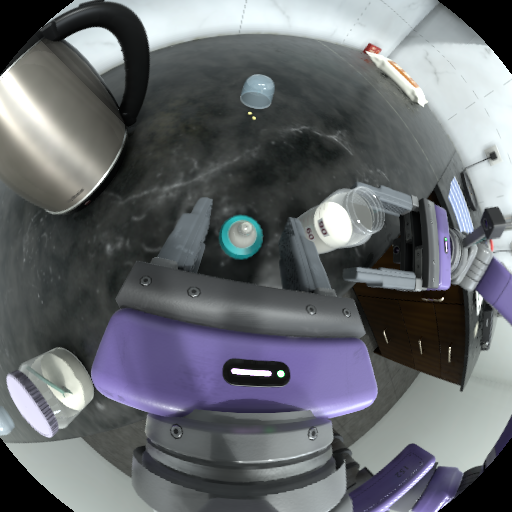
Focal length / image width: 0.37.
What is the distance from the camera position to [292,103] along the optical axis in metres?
0.23

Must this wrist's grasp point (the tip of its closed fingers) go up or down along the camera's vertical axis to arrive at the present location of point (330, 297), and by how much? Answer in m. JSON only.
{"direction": "down", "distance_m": 0.045}

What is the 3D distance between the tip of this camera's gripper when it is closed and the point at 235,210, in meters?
0.05

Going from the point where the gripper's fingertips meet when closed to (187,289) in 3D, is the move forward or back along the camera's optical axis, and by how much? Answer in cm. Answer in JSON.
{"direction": "back", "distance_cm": 9.1}

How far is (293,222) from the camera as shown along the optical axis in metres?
0.14

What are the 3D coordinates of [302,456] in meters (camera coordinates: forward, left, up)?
(0.026, -0.011, -0.048)

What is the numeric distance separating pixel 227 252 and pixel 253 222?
0.04 meters

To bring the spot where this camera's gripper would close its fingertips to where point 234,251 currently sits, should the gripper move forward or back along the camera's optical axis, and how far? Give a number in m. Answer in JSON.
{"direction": "forward", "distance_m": 0.020}

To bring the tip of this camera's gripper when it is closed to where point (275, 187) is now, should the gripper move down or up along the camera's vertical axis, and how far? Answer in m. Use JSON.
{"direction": "up", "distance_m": 0.049}

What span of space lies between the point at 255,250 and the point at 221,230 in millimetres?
37

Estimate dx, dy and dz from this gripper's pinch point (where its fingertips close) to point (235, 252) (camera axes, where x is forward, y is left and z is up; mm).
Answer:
(20, 12, -24)

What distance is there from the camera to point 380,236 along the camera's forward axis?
22.8 centimetres

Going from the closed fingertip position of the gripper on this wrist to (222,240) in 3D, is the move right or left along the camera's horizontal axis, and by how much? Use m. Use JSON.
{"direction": "left", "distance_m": 0.024}

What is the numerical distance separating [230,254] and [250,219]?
3.8 centimetres

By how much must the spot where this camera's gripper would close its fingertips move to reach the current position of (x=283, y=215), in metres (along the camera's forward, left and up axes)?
(0.049, -0.036, 0.016)

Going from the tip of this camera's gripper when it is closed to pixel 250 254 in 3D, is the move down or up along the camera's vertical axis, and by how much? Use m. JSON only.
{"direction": "down", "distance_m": 0.026}

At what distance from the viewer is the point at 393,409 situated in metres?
1.07

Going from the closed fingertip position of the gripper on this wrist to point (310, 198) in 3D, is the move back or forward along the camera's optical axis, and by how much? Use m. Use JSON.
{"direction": "forward", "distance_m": 0.058}

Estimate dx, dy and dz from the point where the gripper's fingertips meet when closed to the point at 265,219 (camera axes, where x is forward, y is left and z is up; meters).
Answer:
(0.044, -0.017, 0.011)

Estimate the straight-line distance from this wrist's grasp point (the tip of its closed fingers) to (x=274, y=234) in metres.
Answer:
0.05
